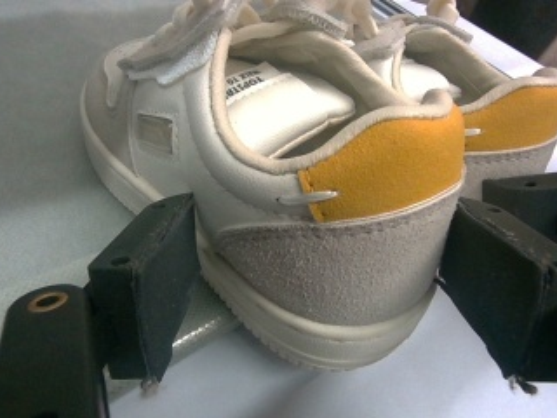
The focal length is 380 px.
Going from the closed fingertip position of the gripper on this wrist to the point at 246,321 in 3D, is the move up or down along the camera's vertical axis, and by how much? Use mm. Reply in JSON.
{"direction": "down", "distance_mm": 21}

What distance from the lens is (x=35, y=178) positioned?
141mm

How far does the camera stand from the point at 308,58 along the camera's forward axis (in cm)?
9.6

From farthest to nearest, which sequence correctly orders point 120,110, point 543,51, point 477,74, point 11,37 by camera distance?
point 543,51, point 11,37, point 477,74, point 120,110

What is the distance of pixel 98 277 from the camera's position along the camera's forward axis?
0.065m

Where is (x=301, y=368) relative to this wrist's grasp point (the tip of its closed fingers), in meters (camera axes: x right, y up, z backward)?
(-0.004, -0.043, -0.007)

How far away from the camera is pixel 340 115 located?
9.3 centimetres

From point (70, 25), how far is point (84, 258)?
0.524ft

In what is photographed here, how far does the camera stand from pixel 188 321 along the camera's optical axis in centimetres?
11.6

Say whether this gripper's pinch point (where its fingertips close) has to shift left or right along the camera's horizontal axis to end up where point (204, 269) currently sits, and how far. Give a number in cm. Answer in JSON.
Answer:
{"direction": "left", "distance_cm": 3.1}

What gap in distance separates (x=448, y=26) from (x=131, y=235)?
0.397ft

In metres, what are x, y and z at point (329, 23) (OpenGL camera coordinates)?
(0.013, 0.046, -0.093)

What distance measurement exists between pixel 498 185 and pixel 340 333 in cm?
6.5

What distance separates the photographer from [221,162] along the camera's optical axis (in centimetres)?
8.4

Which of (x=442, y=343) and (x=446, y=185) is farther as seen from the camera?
(x=442, y=343)

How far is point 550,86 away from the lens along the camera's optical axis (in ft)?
0.368

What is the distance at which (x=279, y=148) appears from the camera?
0.291 ft

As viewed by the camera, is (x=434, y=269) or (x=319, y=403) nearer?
(x=434, y=269)

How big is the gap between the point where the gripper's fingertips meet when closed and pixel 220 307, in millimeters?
40

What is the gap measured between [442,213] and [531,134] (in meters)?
0.061

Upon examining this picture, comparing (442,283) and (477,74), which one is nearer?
(442,283)

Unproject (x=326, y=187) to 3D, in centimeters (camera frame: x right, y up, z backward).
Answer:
(1.0, 0.4, -7.5)

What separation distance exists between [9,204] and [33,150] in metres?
0.028

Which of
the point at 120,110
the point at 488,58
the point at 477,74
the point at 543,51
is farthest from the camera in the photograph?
the point at 543,51

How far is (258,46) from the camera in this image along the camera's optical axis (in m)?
0.099

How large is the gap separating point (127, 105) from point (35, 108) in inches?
3.45

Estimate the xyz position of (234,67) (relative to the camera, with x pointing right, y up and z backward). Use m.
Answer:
(-0.011, 0.037, -0.098)
